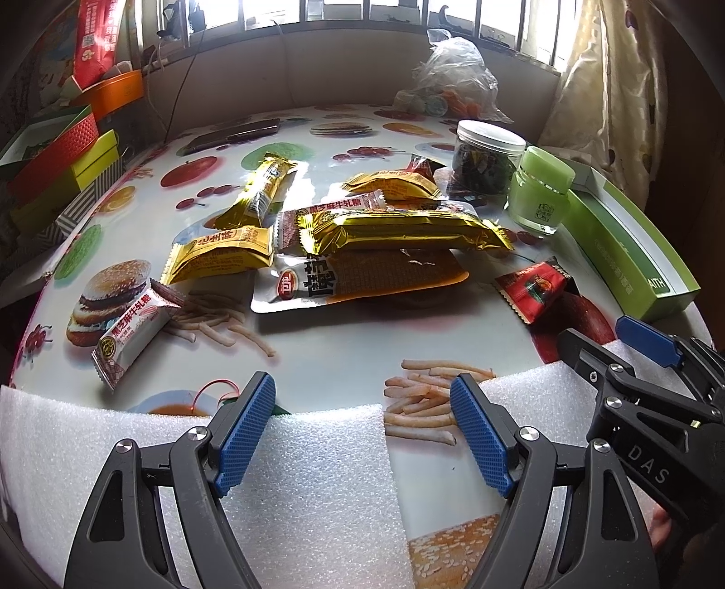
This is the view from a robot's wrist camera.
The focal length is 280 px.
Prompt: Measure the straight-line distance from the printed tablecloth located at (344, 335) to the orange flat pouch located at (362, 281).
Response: Around 0.033 meters, point to point.

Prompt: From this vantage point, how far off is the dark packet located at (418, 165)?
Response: Roughly 0.224 meters from the viewpoint.

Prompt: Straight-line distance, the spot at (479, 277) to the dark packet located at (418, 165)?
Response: 0.124 meters or so.

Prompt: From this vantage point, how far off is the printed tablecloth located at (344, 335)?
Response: That's 0.139 meters.

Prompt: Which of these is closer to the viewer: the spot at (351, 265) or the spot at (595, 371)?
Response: Looks like the spot at (595, 371).

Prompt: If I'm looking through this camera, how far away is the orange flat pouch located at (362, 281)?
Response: 0.153 meters or so.

